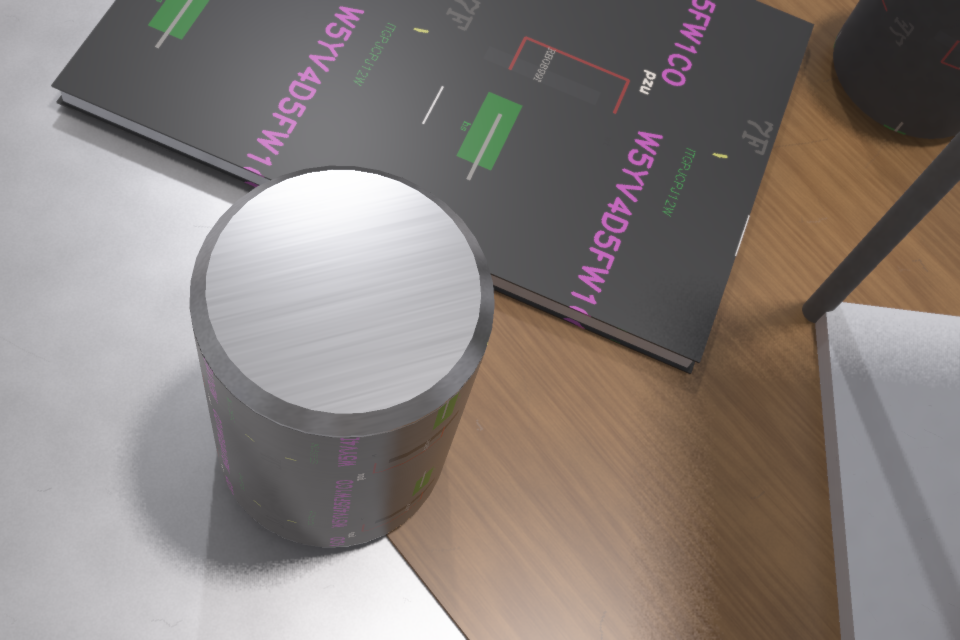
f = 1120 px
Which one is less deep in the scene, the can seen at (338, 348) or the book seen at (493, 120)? The can, it seems.
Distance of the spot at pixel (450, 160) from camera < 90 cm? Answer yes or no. yes
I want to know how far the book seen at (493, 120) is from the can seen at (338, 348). Around 18.1 cm, point to point.
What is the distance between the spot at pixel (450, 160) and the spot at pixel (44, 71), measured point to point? I'd say 15.5 cm.
